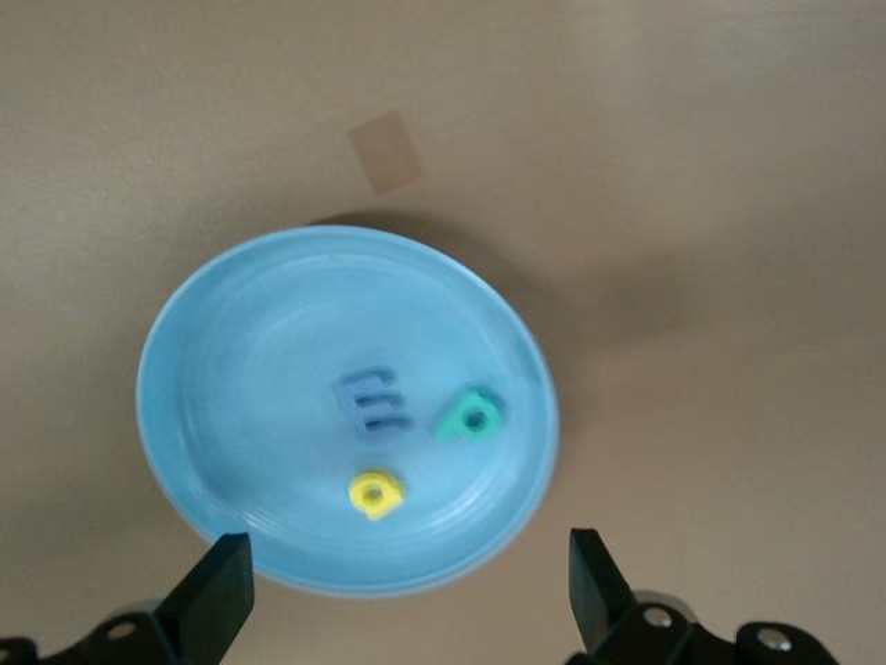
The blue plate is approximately one hundred ninety-six millimetres in width.
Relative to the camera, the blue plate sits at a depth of two hundred seventy-one millimetres.
